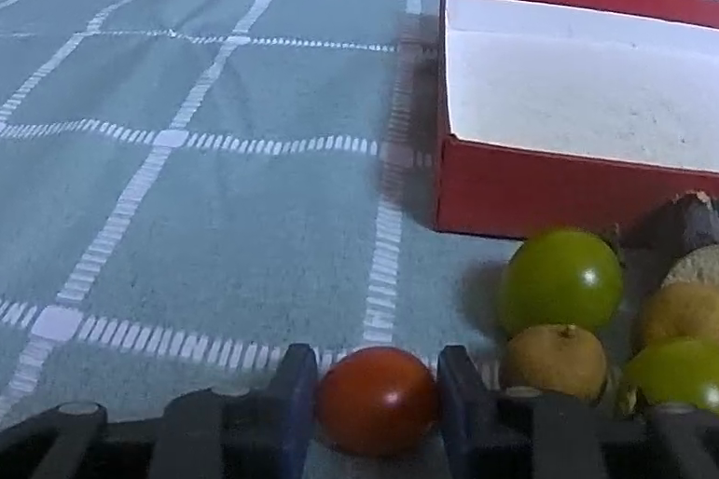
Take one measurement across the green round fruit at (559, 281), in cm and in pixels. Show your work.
Actual span ≈ 3.3 cm
Endpoints: (499, 286), (622, 276)
Span in pixels = √((622 − 499)² + (286 − 276)²) = 123 px
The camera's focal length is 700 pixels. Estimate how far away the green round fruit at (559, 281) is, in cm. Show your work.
Depth = focal length × actual span ÷ span in pixels = 700 × 3.3 ÷ 123 = 18.8 cm
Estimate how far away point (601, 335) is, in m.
0.19
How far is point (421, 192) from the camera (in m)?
0.24
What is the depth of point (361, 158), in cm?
26.0
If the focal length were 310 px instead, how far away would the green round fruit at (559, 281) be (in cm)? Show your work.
Depth = focal length × actual span ÷ span in pixels = 310 × 3.3 ÷ 123 = 8.3 cm
